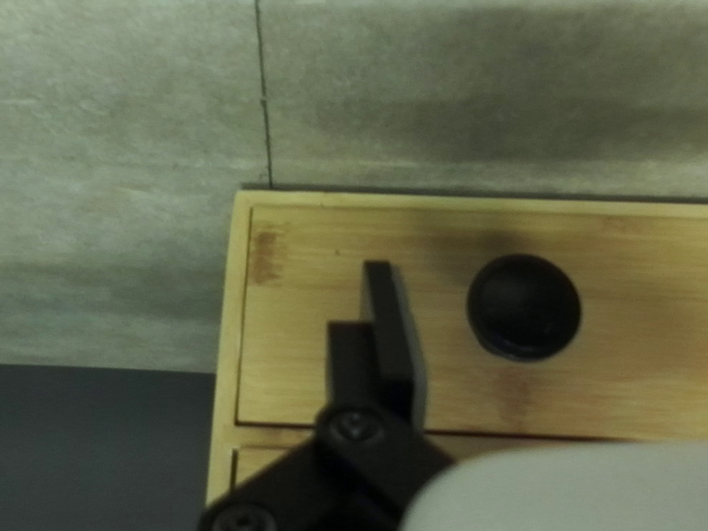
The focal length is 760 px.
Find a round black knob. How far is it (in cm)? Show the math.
Position in the image: (523, 307)
Opposite edges: (467, 308), (580, 308)
Size in pixels = 580 - 467 = 113 px
Real size ≈ 3.0 cm
Depth = focal length × real size / size in pixels = 760 × 3.0 / 113 = 20.2 cm
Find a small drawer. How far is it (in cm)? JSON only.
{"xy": [656, 307], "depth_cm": 22.5}
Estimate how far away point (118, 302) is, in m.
0.382
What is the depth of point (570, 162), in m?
0.227
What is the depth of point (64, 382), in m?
0.545
